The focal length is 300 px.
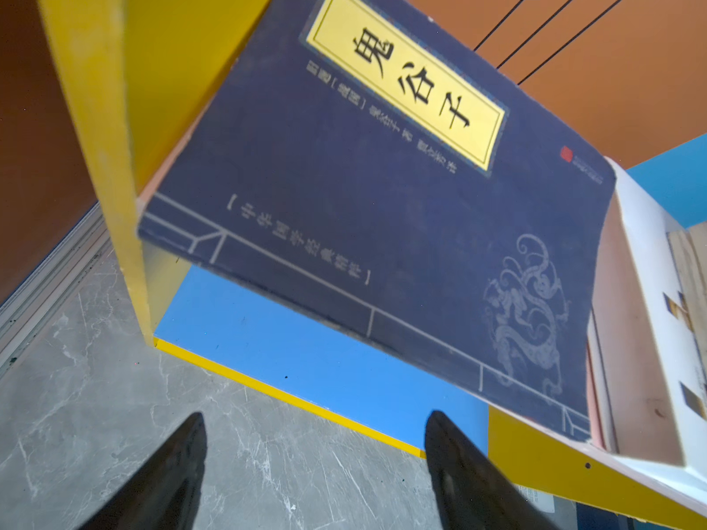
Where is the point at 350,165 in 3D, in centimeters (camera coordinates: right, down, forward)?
(-0.2, -3.1, 10.1)

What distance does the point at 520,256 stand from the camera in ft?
0.432

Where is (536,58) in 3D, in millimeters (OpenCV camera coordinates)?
(220, -237, 390)

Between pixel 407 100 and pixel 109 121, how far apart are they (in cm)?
10.0

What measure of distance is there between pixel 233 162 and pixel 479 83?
0.378 feet

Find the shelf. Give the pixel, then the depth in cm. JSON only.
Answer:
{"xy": [96, 137], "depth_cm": 5.5}

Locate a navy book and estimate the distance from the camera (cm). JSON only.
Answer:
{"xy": [363, 206], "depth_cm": 10.0}

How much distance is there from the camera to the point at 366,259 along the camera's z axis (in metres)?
0.096

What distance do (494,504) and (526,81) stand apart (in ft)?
1.569

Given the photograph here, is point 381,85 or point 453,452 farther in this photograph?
point 381,85

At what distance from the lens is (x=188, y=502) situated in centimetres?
7.6

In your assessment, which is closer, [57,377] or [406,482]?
[57,377]

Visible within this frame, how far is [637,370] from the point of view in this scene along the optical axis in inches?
6.30

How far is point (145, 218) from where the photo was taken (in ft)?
0.213

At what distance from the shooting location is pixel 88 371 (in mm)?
344

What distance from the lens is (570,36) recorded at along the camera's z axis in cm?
36.7

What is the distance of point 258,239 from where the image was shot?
79 millimetres

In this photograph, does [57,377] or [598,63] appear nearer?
[57,377]

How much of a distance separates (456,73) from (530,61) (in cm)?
35.1
